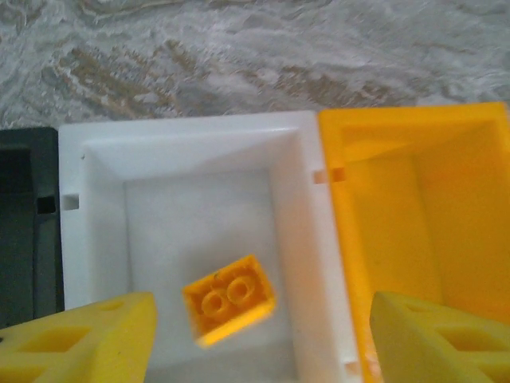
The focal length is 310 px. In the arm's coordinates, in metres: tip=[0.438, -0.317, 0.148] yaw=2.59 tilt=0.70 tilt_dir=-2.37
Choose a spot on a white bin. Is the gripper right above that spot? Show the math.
White bin: at (96, 159)
Going straight down, the gripper lands at: (232, 289)
Error right in the image ~ -0.068 m
Error up in the image ~ 0.061 m
Image right, in the arm's axes = (cos(yaw), sin(yaw)) = (cos(2.59), sin(2.59)) = (-0.852, 0.524)
Image up, in the arm's axes = (-sin(yaw), cos(yaw)) = (-0.524, -0.852)
Move = error right * image right + error up * image up = -0.068 * (-0.852, 0.524) + 0.061 * (-0.524, -0.852) = (0.026, -0.088) m
Target = tip + move = (0.438, -0.317) + (0.026, -0.088) = (0.464, -0.405) m
Length of the move = sqrt(0.026**2 + (-0.088)**2) = 0.092 m
Lined up (within 0.02 m)? 0.092 >= 0.02, so no
